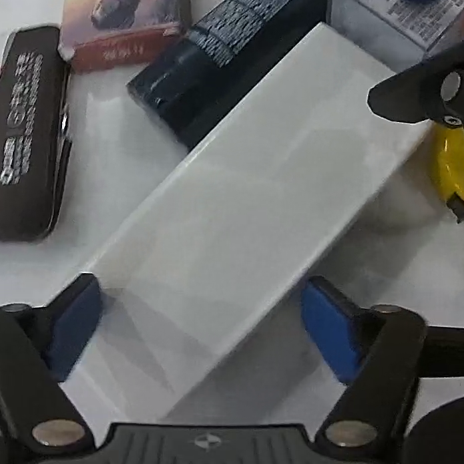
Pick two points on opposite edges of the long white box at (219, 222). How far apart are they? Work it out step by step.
Physical span ~ 5.4 cm
Edge pixels: (169, 174), (291, 290)
Apparent span = sqrt((291 - 169)**2 + (290 - 174)**2) = 168 px
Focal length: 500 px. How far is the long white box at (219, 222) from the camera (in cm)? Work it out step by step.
Distance from the camera = focal length * physical span / apparent span = 500 * 5.4 / 168 = 16.1 cm
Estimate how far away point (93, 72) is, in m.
0.23
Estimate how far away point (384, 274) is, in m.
0.18
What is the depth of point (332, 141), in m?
0.16
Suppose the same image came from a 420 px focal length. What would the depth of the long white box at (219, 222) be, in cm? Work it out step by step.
Distance from the camera = focal length * physical span / apparent span = 420 * 5.4 / 168 = 13.5 cm
